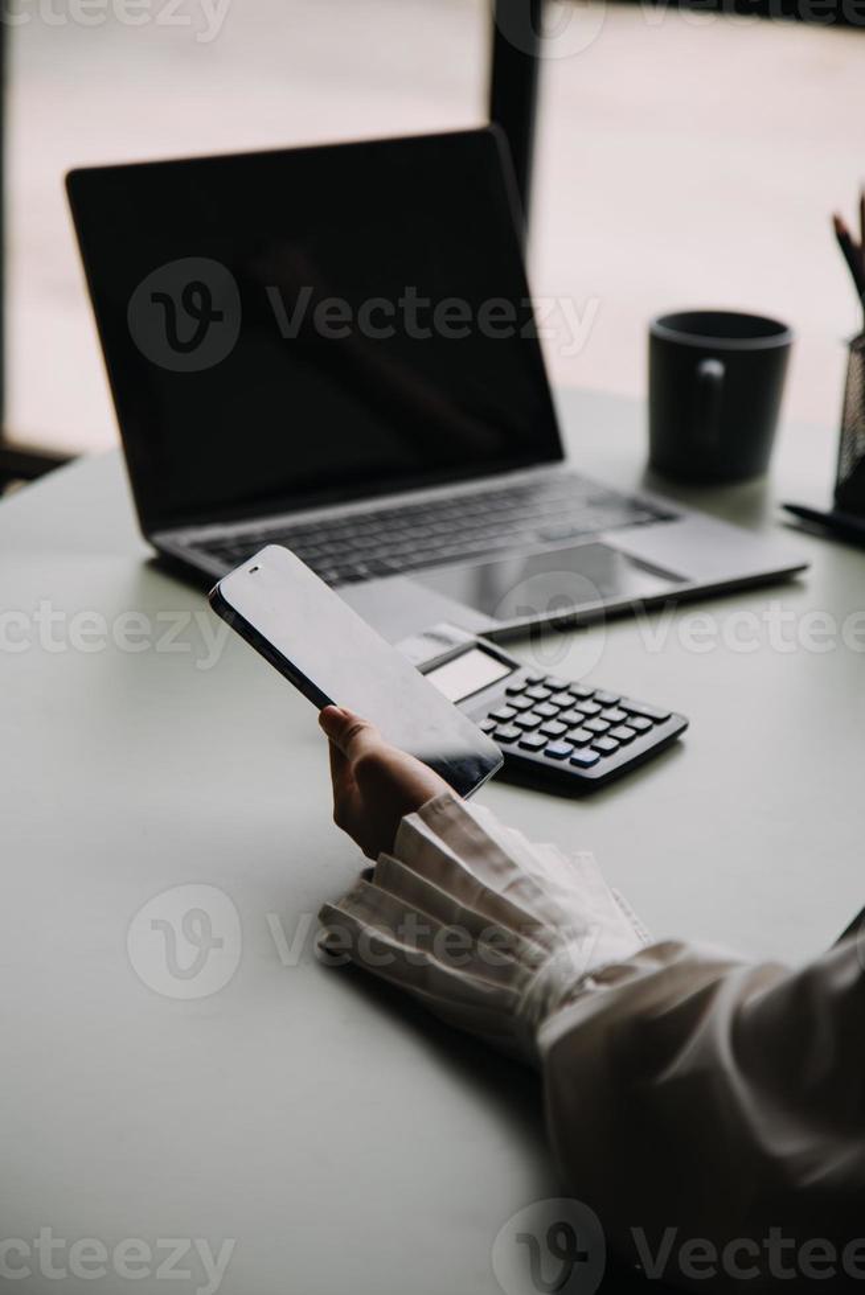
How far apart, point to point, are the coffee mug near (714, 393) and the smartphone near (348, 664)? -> 0.4 m.
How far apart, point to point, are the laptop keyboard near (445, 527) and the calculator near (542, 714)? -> 0.2 m.
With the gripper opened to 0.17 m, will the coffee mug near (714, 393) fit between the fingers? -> Yep.
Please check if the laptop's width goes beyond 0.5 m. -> Nope.
